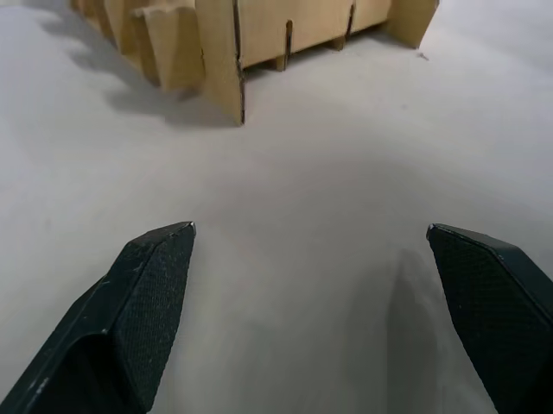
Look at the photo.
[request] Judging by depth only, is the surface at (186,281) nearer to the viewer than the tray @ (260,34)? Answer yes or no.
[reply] Yes
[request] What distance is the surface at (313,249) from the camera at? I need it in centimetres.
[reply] The depth of the surface at (313,249) is 10.5 cm.
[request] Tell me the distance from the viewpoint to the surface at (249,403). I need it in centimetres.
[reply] The distance from the camera to the surface at (249,403) is 7.8 cm.
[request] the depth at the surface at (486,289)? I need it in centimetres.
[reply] The scene depth at the surface at (486,289) is 7.3 cm.
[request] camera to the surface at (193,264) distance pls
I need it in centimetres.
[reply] In this image, the depth of the surface at (193,264) is roughly 10.0 cm.
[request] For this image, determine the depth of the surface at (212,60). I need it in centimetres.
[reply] By my estimate, the surface at (212,60) is 13.4 cm from the camera.
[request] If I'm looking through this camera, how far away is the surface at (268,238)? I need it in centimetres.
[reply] The picture puts the surface at (268,238) at a depth of 10.7 cm.
